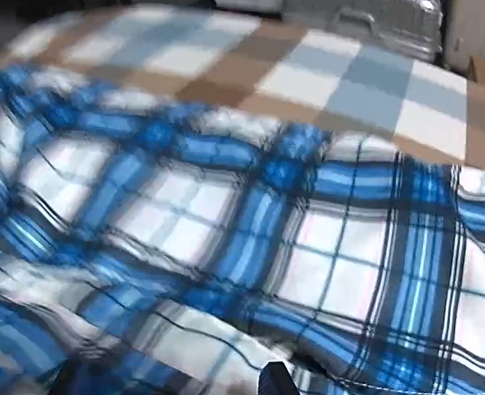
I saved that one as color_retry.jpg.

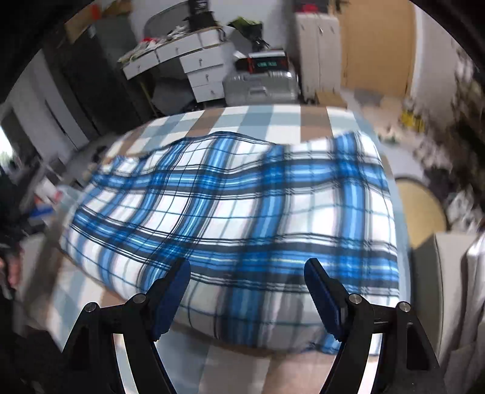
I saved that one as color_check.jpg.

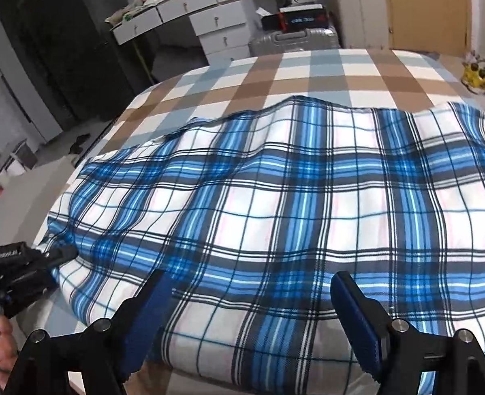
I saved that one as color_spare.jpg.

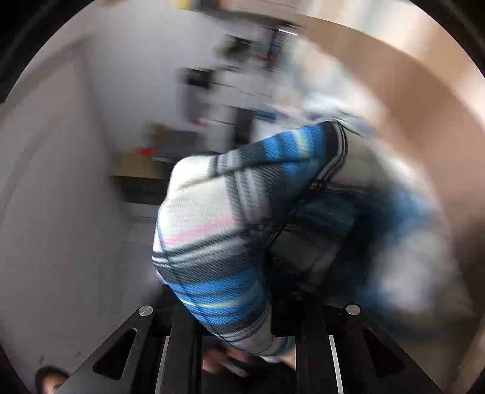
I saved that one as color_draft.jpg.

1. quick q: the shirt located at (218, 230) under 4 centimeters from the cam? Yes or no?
no
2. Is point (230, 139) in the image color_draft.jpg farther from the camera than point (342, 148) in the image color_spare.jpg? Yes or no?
yes
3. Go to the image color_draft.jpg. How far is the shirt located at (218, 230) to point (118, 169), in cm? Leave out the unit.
288.2
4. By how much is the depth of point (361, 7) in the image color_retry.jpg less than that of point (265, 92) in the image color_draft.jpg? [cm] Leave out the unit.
22.2
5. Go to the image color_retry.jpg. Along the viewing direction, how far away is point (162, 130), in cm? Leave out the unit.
25.0
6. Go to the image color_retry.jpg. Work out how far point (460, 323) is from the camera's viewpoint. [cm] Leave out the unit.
15.1
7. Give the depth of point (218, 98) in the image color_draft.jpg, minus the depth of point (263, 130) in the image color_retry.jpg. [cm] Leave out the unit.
106.6
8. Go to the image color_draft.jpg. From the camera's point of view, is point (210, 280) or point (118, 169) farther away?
point (118, 169)
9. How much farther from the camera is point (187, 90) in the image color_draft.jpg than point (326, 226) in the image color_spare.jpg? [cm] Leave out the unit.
139.2
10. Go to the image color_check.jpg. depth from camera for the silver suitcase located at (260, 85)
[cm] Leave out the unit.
92.6
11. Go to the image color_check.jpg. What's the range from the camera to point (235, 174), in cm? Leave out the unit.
26.7
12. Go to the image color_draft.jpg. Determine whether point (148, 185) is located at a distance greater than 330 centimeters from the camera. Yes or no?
no
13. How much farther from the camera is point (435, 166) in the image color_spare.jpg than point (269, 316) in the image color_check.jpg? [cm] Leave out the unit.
3.1
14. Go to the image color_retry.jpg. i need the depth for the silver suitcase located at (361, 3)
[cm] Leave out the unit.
101.6
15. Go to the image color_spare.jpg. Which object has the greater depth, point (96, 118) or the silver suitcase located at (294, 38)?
point (96, 118)
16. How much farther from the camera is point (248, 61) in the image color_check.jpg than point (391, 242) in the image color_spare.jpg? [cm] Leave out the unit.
67.4
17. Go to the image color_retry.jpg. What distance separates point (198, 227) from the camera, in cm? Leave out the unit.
20.2
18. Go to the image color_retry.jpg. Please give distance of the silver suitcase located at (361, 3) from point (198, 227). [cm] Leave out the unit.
105.3
